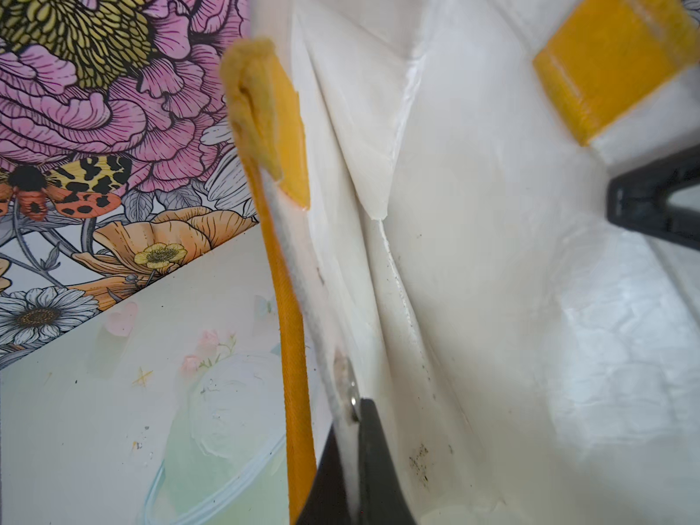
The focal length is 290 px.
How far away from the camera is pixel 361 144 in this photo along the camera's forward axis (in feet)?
0.48

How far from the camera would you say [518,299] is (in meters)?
0.14

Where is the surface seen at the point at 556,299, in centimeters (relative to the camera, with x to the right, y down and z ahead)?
(9.4, 1.6, 13.2)

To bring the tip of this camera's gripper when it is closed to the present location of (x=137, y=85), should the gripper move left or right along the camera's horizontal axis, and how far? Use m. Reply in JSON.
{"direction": "left", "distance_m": 0.191}

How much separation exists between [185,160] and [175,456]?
0.34m

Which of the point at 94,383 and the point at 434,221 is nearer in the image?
the point at 434,221

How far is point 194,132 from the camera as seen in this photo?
0.32 m

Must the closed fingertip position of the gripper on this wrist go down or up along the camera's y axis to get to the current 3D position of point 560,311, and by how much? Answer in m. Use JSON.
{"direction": "up", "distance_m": 0.027}

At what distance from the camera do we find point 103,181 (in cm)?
31.3

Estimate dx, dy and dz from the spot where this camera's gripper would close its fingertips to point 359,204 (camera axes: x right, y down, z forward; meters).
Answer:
(0.003, -0.078, 0.066)

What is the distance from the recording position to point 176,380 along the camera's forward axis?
41.2 centimetres

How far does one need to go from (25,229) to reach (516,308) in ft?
1.49

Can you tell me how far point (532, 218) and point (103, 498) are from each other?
538 mm

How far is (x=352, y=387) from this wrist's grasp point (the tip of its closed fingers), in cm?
2.1

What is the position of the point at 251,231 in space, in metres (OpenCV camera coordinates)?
(-0.158, -0.047, 0.478)

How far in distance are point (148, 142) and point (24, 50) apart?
0.328 feet

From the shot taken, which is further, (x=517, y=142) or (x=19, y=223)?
(x=19, y=223)

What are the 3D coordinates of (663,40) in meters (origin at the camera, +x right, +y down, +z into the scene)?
(0.105, -0.069, 0.094)

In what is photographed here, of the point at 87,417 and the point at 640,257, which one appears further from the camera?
the point at 87,417

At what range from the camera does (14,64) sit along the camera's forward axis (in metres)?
0.22

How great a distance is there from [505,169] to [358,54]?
0.08 m

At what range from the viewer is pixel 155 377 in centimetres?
41.7

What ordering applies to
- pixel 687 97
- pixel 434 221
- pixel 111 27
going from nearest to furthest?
1. pixel 687 97
2. pixel 434 221
3. pixel 111 27

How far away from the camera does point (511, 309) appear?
14.5 centimetres

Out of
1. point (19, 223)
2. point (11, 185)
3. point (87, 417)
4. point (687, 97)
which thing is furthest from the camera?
point (87, 417)

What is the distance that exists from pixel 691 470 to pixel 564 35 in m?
0.18

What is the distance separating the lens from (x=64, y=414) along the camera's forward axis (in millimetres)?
417
